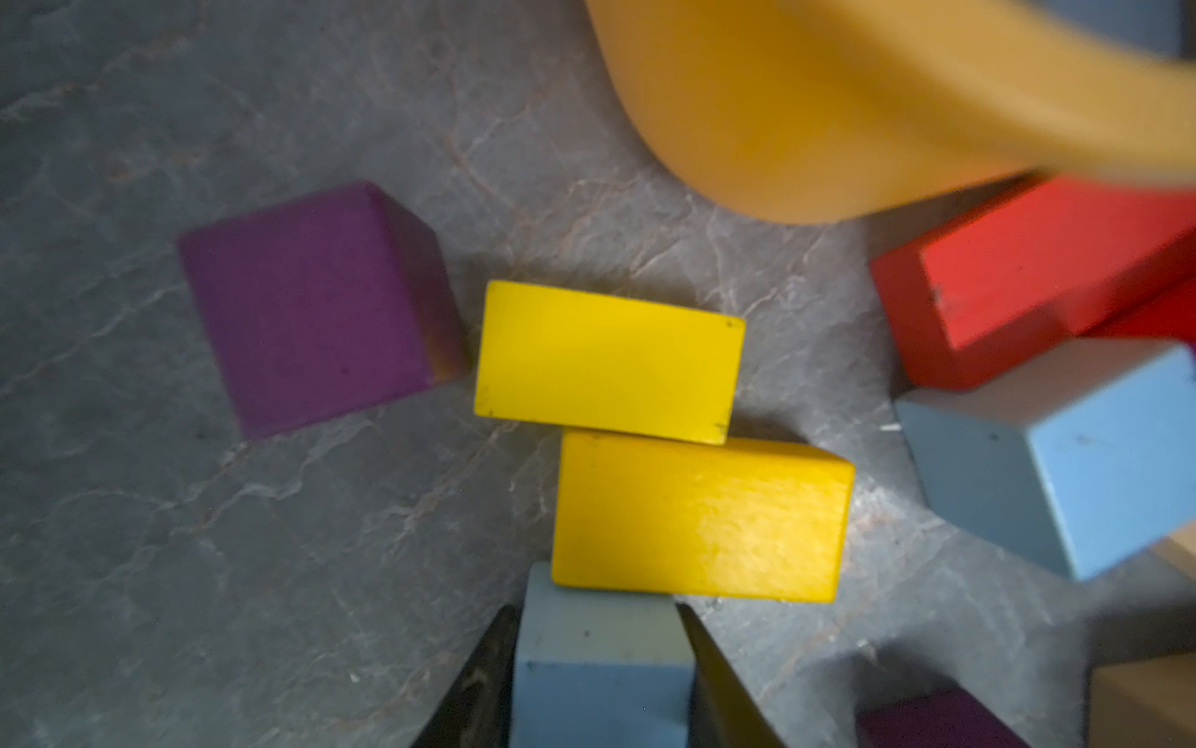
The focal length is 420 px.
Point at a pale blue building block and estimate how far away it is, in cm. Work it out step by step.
Location: (598, 654)
Edge pixels: (514, 653), (696, 667)
Span in pixels = √((696 − 514)² + (667 − 653)²) = 183 px
Actual span ≈ 3.1 cm
Distance = focal length × actual span ÷ span in pixels = 420 × 3.1 ÷ 183 = 7.1 cm
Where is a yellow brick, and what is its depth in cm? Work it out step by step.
Location: (702, 514)
Edge pixels: (558, 506), (847, 525)
Span in pixels = √((847 − 558)² + (525 − 506)²) = 290 px
Actual span ≈ 5.9 cm
Distance = focal length × actual span ÷ span in pixels = 420 × 5.9 ÷ 290 = 8.5 cm
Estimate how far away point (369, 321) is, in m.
0.060
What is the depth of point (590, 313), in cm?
7.9
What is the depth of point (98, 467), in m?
0.088
